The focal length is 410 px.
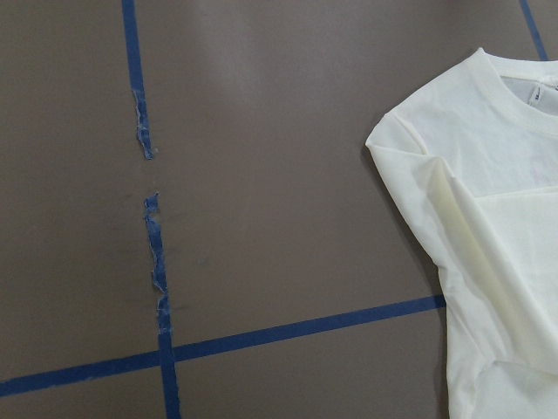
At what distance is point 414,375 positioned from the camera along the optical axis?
0.995ft

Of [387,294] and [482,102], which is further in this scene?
[482,102]

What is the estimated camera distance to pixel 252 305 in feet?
0.966

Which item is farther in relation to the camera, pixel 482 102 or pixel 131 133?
pixel 482 102

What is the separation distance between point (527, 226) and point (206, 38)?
32.0 cm

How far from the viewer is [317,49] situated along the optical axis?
1.184 feet

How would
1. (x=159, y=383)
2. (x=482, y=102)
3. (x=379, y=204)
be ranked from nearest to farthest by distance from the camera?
1. (x=159, y=383)
2. (x=379, y=204)
3. (x=482, y=102)

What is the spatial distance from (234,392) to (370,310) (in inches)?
4.58

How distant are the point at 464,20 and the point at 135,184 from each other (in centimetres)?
35.1

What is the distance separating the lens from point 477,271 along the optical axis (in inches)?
12.80

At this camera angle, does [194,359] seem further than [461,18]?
No

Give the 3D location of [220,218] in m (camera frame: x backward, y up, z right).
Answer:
(-0.306, -0.005, -0.045)

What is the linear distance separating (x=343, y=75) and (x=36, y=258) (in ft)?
0.925

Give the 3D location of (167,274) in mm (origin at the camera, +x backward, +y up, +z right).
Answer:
(-289, -45, -79)

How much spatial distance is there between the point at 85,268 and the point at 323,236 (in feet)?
0.572

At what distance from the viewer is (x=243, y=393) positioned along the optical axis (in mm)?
278

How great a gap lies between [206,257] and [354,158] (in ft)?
0.481

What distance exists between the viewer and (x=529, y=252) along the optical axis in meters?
0.344

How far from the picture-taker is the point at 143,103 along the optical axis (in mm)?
318

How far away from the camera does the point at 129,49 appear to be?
12.88 inches

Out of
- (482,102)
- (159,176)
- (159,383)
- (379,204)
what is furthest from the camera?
(482,102)

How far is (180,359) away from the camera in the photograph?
27.7 centimetres

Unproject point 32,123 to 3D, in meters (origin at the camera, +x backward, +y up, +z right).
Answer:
(-0.298, 0.065, -0.182)
